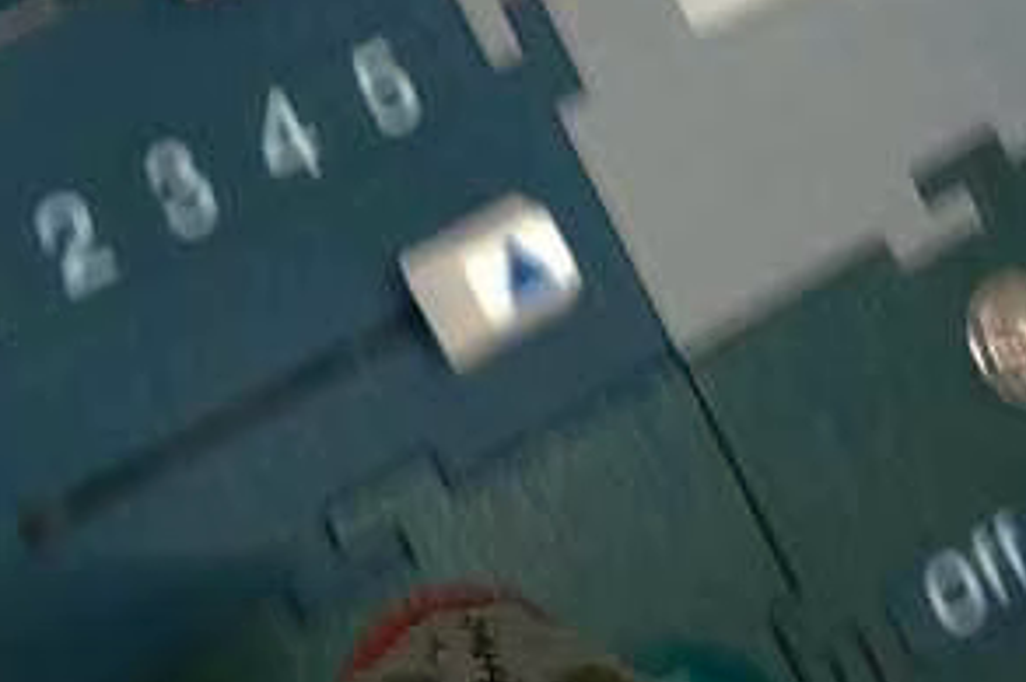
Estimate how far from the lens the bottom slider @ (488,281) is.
7.7 inches.

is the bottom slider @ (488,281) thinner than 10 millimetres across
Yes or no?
no

